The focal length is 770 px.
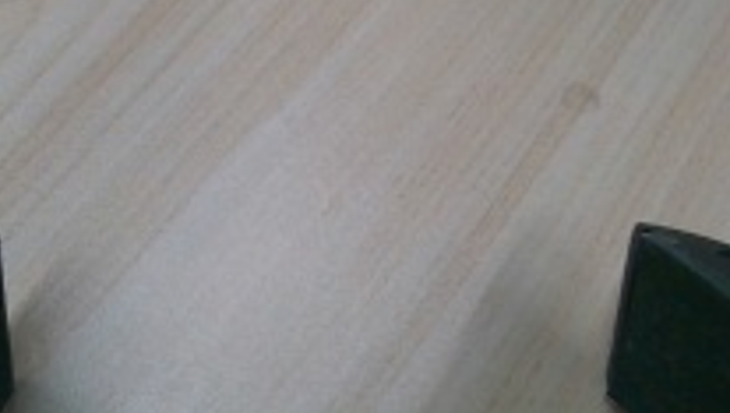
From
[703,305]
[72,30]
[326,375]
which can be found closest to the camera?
[703,305]

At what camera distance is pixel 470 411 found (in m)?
0.107

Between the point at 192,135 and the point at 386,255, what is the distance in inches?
1.43

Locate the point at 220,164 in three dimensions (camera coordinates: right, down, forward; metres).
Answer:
(-0.023, -0.007, 0.119)

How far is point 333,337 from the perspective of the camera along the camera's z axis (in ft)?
0.356

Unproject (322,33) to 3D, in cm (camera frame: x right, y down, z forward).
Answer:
(-0.8, -3.0, 13.5)

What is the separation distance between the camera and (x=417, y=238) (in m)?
0.118

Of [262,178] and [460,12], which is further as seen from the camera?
[460,12]

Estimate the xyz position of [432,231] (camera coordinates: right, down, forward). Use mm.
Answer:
(10, 4, 119)

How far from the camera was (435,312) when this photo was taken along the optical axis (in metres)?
0.113

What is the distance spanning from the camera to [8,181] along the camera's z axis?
0.112 meters

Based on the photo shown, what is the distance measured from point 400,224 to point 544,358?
28 millimetres

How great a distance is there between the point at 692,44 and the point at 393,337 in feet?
0.256

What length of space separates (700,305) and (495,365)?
0.034 m

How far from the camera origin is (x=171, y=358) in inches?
4.06

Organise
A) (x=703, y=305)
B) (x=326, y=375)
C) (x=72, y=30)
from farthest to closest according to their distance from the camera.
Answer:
(x=72, y=30) → (x=326, y=375) → (x=703, y=305)

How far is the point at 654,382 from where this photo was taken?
0.090 meters

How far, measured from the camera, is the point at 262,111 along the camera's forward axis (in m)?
0.125

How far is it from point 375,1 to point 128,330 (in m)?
0.074

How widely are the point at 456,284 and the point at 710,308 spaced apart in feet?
0.130

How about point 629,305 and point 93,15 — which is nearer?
point 629,305

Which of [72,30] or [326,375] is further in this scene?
[72,30]

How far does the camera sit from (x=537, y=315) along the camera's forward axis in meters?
0.115
